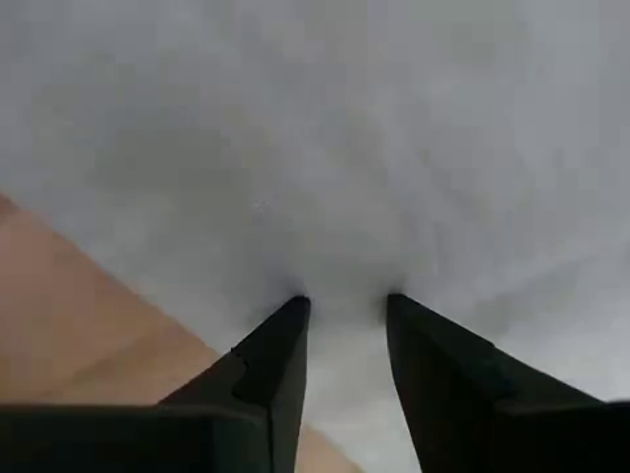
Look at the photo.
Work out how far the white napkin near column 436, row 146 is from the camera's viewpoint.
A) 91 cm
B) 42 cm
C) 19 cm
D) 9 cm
D) 9 cm
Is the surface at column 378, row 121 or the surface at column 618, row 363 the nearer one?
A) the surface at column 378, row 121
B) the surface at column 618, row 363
A) the surface at column 378, row 121
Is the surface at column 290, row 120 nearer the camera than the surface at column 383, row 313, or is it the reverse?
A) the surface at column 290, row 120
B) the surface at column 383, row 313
A) the surface at column 290, row 120
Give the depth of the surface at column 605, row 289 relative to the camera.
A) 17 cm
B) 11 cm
B) 11 cm
